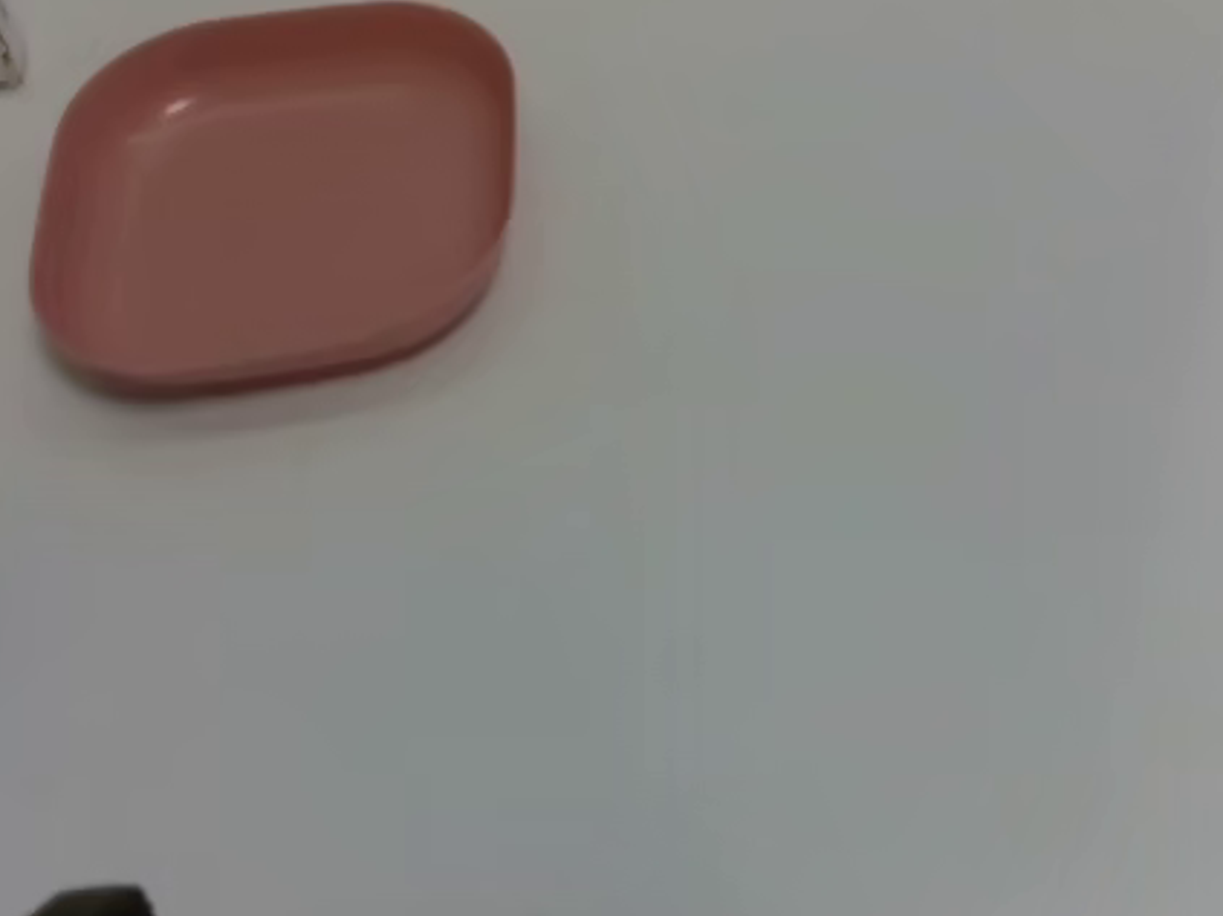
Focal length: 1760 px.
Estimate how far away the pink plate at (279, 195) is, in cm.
49.2
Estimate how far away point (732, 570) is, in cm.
43.2
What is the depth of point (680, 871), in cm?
38.1
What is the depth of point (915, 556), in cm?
43.4
